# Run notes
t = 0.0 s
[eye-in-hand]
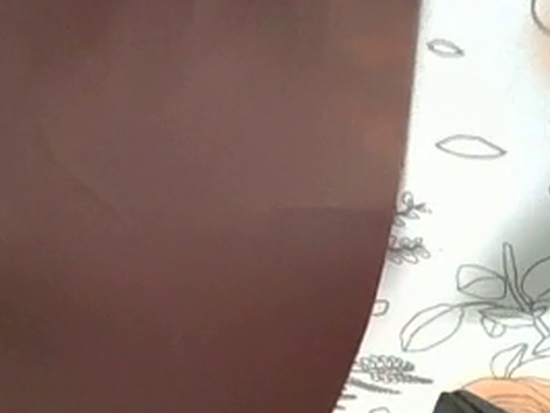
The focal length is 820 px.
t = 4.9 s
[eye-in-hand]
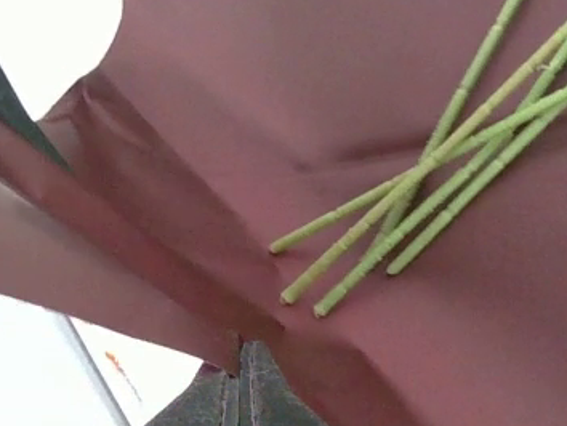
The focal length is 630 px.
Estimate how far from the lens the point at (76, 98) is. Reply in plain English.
From the lens, the point at (76, 98) is about 43.7 cm away.
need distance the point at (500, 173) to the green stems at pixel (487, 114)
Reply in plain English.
The vector from the point at (500, 173) to the green stems at pixel (487, 114) has a length of 2.7 cm.
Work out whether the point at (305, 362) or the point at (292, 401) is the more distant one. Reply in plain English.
Between the point at (305, 362) and the point at (292, 401), the greater distance from the camera belongs to the point at (305, 362).
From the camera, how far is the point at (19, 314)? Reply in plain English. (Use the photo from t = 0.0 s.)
The z-distance from the camera to the point at (19, 314) is 22.1 cm.
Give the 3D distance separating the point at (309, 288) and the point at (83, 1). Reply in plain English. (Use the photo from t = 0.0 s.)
A straight line from the point at (309, 288) to the point at (83, 1) would be 7.1 cm long.
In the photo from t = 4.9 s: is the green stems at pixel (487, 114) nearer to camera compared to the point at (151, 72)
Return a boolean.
true
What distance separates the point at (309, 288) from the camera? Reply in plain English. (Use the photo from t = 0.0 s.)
In camera coordinates, the point at (309, 288) has a depth of 16.7 cm.
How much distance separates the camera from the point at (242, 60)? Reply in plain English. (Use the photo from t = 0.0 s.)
As far as I can tell, the point at (242, 60) is 13.2 cm from the camera.
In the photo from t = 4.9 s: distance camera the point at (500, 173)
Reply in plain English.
The distance between the lens and the point at (500, 173) is 28.1 cm.
